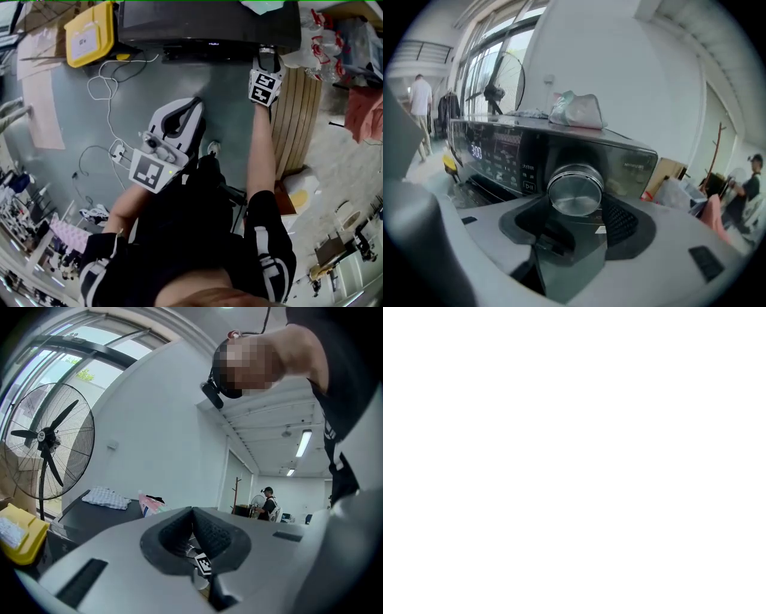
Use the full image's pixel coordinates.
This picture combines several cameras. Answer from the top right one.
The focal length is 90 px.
Question: what is distance of the spot at [650, 101] to the camera
Measure in centimetres. Round it. Say it as you would aloud.
Answer: Seventy-one centimetres.

Question: What's the distance from my viewpoint to the spot at [552, 72] (centimetres)? Round it. Say it as you would aloud.
Answer: Seventy-seven centimetres.

Question: How much is the distance from the spot at [513, 80] to the spot at [650, 101] (centimetres)? Round it. Say it as you would aloud.
Answer: One hundred fifty-one centimetres.

Question: Please tell me the depth of the spot at [513, 80] as seen from the camera. Measure in centimetres. Round it. Say it as you would aloud.
Answer: Seventy-five centimetres.

Question: At what distance from the camera does the spot at [633, 111] appear (centimetres)? Round it. Say it as you would aloud.
Answer: Seventy-nine centimetres.

Question: Report the depth value at the spot at [556, 84]. Measure in centimetres. Round it. Say it as you would aloud.
Answer: Eighty-one centimetres.

